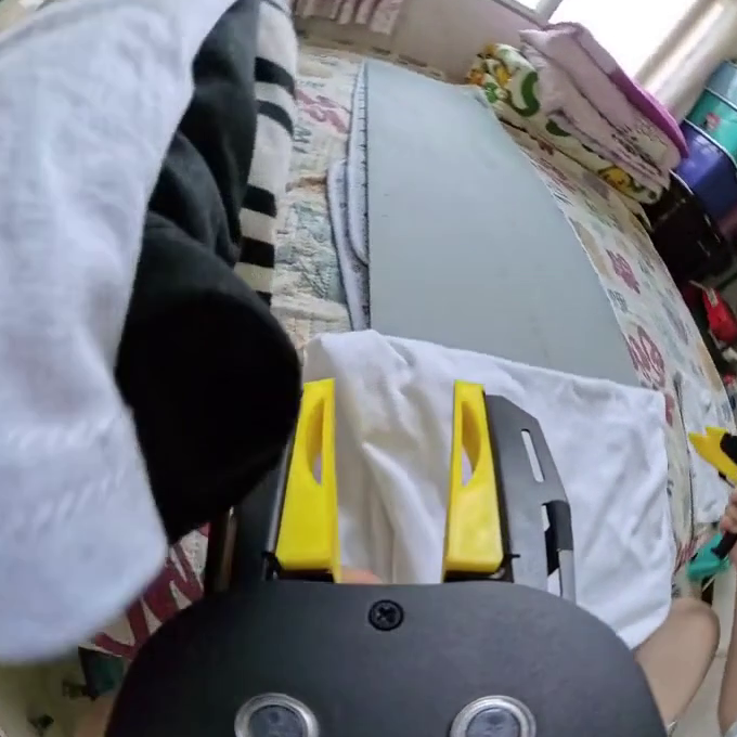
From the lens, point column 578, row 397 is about 51.1 cm away.
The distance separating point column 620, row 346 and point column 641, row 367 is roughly 18.3 cm.
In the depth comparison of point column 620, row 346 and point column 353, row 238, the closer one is point column 353, row 238.
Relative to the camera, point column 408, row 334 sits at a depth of 45.0 cm.
